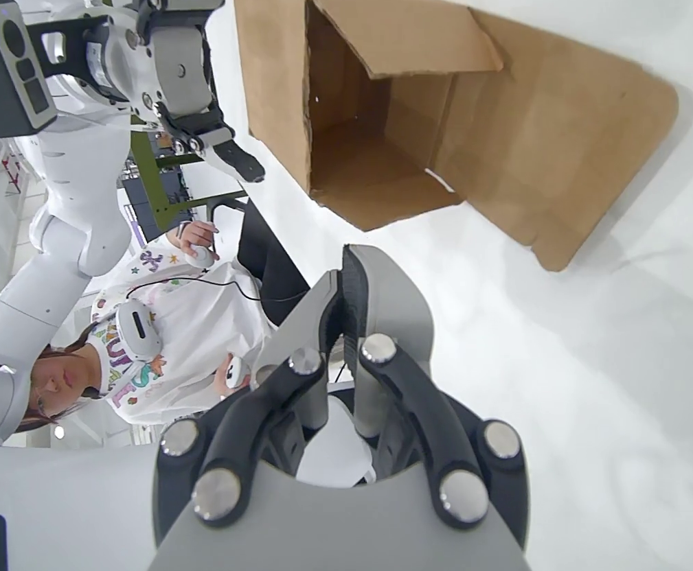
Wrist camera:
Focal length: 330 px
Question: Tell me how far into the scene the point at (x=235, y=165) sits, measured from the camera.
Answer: 23.5cm.

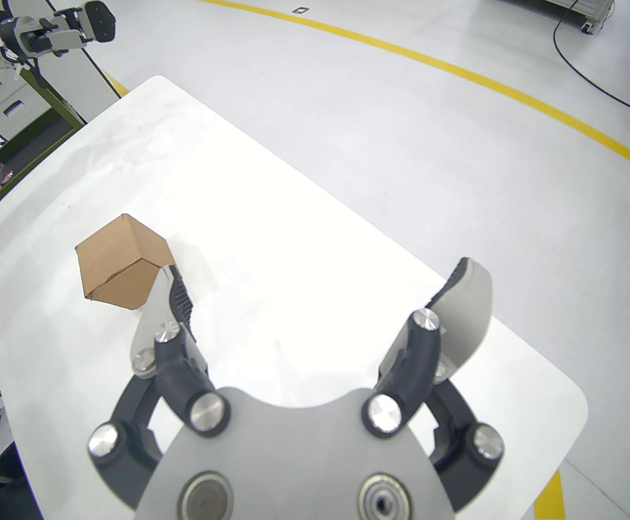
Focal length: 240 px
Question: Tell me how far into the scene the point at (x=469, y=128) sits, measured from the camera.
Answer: 118.5cm.

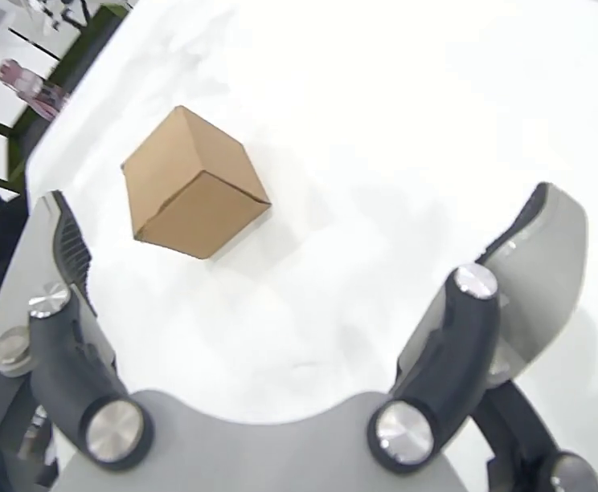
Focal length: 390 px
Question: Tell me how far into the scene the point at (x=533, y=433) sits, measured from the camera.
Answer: 8.4cm.

